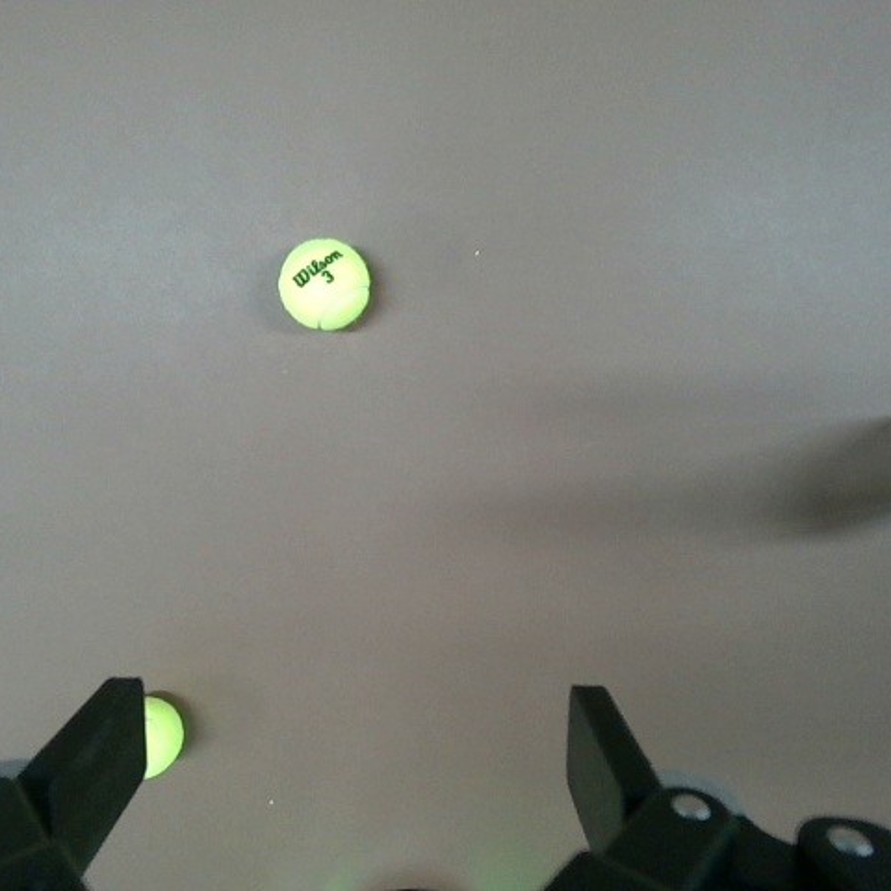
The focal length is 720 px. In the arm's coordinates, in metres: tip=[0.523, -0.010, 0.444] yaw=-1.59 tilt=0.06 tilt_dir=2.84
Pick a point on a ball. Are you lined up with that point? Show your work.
Ball: pixel (325, 283)
Spot straight below the gripper: (400, 449)
Offset right in the picture ≈ -0.051 m
Offset up in the picture ≈ 0.133 m
Picture right, in the arm's axes = (cos(yaw), sin(yaw)) = (cos(-1.59), sin(-1.59)) = (-0.019, -1.000)
Picture up, in the arm's axes = (-sin(yaw), cos(yaw)) = (1.000, -0.019)
Move = offset right · picture right + offset up · picture up = -0.051 · (-0.019, -1.000) + 0.133 · (1.000, -0.019) = (0.134, 0.048) m
Goal = tip + move = (0.523, -0.010) + (0.134, 0.048) = (0.657, 0.038) m
Length of the move = √(0.134² + 0.048²) = 0.142 m
Lined up (within 0.02 m)? 0.142 ≥ 0.02, so no
